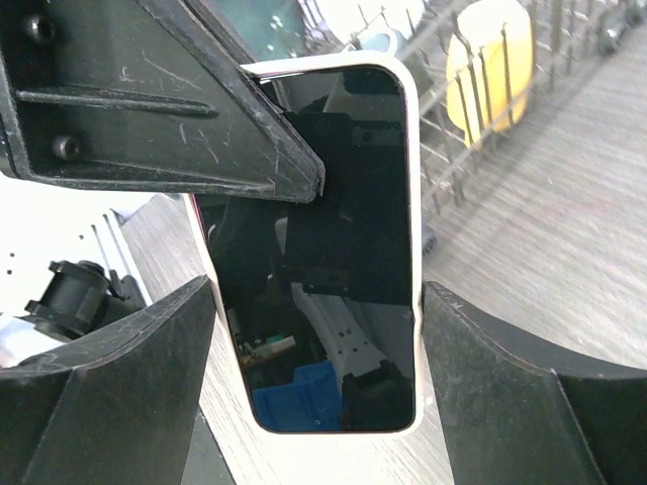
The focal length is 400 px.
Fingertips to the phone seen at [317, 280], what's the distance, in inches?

about 0.6 inches

